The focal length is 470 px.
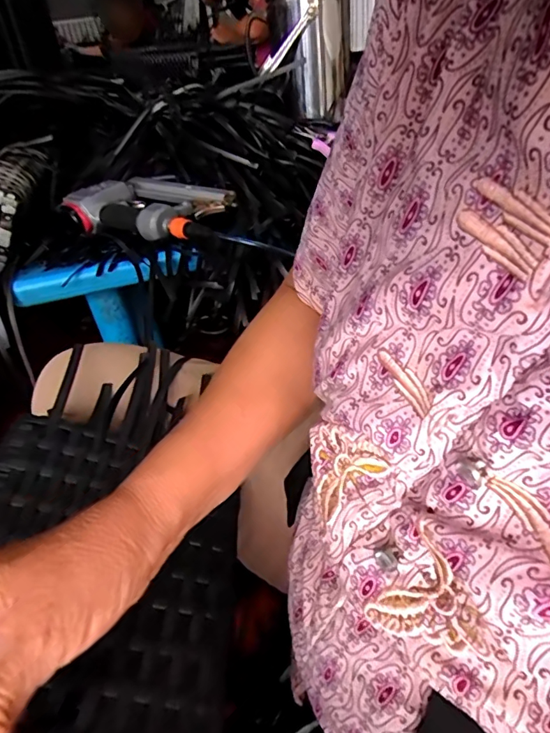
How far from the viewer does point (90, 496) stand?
1.144ft

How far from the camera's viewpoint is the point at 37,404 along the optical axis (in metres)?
0.47

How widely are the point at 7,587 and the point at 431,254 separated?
216 mm

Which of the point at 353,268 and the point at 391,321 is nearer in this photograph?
the point at 391,321

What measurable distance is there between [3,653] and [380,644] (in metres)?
0.18

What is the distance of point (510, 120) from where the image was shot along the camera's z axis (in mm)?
143

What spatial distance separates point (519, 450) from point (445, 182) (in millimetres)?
97

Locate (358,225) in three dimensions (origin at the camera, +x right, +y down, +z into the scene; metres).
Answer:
(0.042, -0.070, 0.233)

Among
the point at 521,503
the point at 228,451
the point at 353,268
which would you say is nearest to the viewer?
the point at 521,503

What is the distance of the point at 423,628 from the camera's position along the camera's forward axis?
0.664 feet

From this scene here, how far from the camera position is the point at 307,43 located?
0.82m

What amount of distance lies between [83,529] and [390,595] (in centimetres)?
14.2

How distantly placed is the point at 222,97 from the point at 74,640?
0.81m

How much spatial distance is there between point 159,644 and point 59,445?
16.2 centimetres

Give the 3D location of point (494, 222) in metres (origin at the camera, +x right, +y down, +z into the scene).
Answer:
(0.073, -0.048, 0.156)

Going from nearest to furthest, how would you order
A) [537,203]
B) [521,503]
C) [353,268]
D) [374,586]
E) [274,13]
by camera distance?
[537,203]
[521,503]
[374,586]
[353,268]
[274,13]

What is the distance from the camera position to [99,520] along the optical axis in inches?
8.96

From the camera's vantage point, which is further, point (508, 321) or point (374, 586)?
point (374, 586)

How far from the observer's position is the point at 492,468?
0.17 metres

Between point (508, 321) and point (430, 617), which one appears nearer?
point (508, 321)

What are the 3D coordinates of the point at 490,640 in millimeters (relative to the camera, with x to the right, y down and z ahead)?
(83, 105, 186)

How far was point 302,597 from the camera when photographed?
0.989 ft

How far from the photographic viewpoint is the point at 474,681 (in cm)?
18.4
